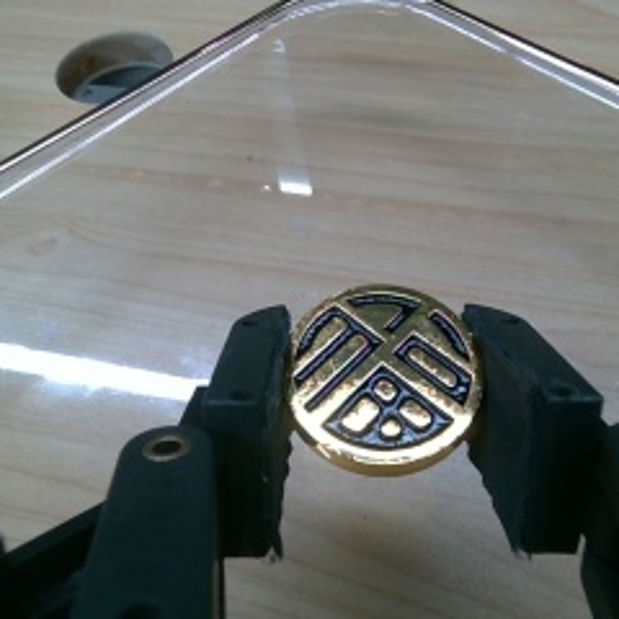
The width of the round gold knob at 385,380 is 0.030m.
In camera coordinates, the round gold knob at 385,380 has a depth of 0.089m.
